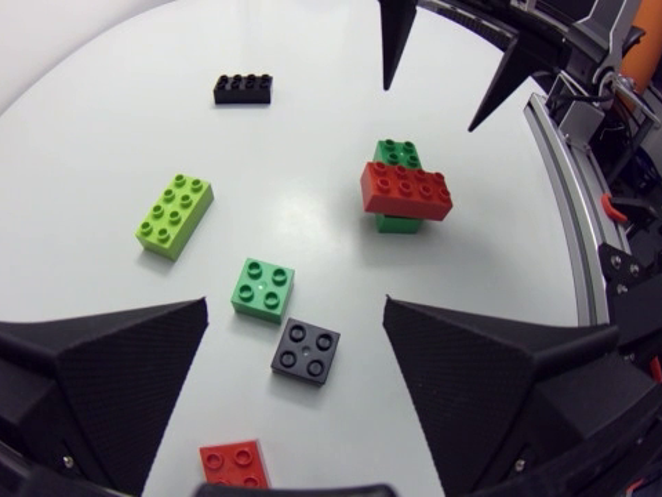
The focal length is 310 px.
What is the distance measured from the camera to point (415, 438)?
0.537 feet

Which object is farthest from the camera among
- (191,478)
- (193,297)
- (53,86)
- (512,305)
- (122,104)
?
(53,86)

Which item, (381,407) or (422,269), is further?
(422,269)

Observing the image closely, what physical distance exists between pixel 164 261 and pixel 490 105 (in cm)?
25.6

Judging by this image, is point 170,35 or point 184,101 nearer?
point 184,101

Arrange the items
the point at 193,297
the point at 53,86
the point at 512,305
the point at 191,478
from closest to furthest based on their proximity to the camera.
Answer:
the point at 191,478 < the point at 193,297 < the point at 512,305 < the point at 53,86

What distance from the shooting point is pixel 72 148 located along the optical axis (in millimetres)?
249

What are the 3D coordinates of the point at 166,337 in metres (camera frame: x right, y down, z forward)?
(-0.046, 0.026, 0.078)

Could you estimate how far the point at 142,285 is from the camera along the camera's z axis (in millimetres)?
190

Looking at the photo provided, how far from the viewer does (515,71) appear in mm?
156

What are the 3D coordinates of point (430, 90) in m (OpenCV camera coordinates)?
(0.141, -0.207, 0.369)

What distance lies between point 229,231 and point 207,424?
137 mm

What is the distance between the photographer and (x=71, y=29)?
1.201 ft

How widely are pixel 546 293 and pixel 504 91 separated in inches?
6.68

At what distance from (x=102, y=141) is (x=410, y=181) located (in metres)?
0.313

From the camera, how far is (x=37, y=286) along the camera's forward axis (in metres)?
0.170

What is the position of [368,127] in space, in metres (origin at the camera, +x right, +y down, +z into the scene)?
(0.041, -0.123, 0.304)

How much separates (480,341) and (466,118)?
36.4 centimetres

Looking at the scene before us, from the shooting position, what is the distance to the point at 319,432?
0.161m

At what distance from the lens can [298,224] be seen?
23.3 centimetres

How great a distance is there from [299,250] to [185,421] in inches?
5.47

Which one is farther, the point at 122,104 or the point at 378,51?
the point at 378,51

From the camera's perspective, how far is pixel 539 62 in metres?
0.144
